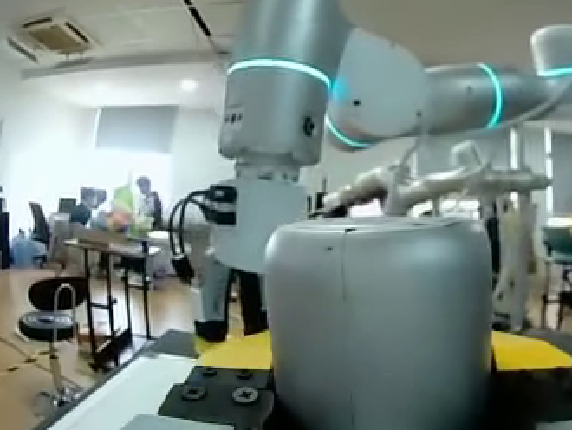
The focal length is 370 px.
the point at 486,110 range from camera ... 0.420 meters
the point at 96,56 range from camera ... 3.799 meters
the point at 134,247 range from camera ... 1.875 meters
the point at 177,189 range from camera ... 4.568 meters
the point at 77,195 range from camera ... 4.624 meters
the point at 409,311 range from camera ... 0.064 meters
